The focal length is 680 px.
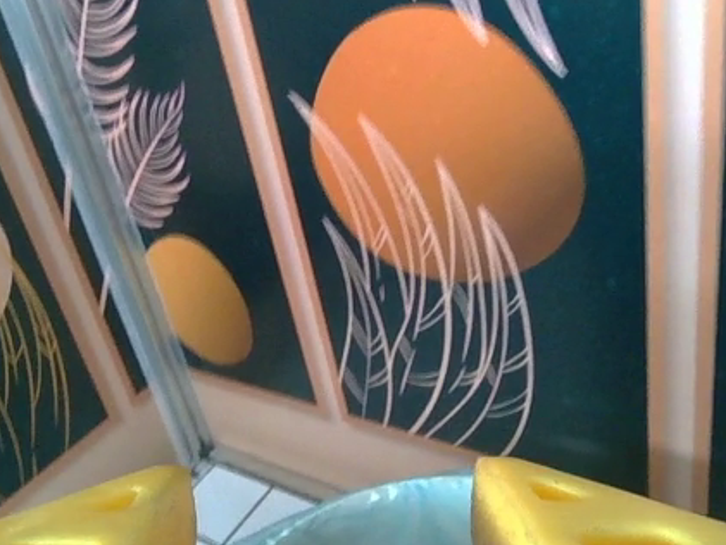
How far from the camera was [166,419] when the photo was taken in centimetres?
91.9

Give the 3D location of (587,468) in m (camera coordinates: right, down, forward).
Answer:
(0.194, 0.170, 0.613)

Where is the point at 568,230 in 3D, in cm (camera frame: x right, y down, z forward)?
(14.9, -3.1, 50.6)

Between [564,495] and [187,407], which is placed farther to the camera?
[187,407]

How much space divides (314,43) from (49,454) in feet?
1.86

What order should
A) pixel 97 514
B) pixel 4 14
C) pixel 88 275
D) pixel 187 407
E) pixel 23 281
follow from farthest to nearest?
pixel 187 407 → pixel 88 275 → pixel 23 281 → pixel 4 14 → pixel 97 514

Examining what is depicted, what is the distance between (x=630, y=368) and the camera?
538mm

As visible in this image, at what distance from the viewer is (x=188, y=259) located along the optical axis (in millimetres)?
778

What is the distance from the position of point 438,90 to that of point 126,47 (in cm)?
34.0

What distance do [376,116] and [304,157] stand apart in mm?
92

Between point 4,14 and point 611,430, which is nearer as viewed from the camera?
point 611,430

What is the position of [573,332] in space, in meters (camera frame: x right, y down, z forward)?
(0.164, 0.046, 0.548)

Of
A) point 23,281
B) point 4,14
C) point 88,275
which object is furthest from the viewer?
point 88,275

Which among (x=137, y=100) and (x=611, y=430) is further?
(x=137, y=100)

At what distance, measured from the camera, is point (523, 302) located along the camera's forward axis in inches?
22.04

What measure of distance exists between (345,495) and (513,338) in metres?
0.23

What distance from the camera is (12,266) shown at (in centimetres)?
71.3

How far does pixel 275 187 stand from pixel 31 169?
0.29 metres

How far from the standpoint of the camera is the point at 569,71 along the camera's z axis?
1.465 ft

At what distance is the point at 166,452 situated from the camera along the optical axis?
93.1cm

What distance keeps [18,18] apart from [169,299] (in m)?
0.36

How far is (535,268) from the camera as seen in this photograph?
538 mm

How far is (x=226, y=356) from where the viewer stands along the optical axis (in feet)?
2.74
